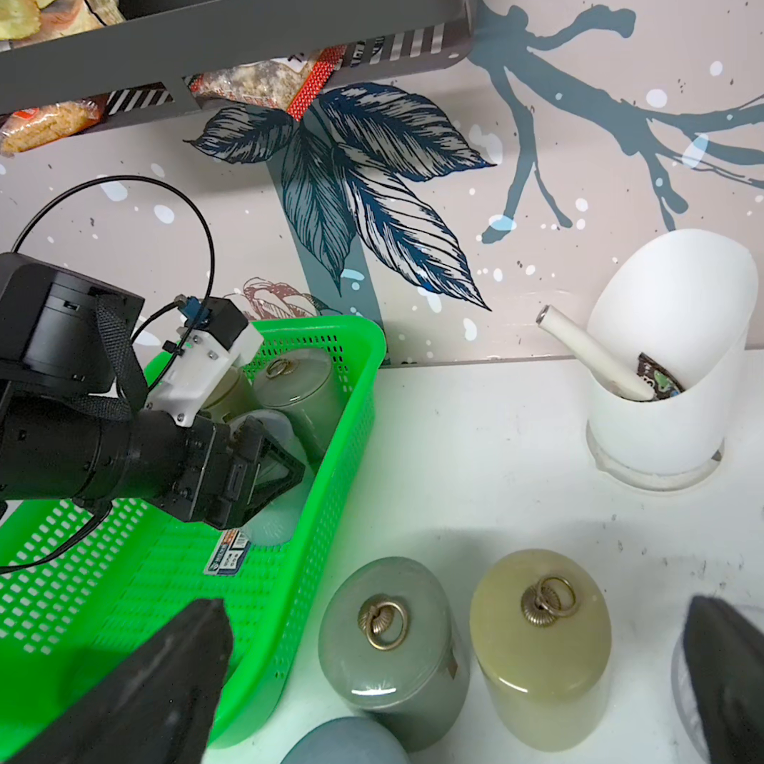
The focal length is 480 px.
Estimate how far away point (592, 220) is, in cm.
52.8
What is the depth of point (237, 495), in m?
0.340
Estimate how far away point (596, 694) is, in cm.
25.9
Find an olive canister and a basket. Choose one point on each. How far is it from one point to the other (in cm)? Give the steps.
Olive canister: at (538, 612), depth ~ 26.4 cm
Basket: at (9, 647), depth ~ 35.8 cm
Offset in the image plane ~ 38.5 cm
Depth offset = 35.8 - 26.4 = 9.4 cm
Straight-line distance = sqrt(offset in the image plane**2 + depth offset**2) = sqrt(38.5**2 + 9.4**2) = 39.6 cm
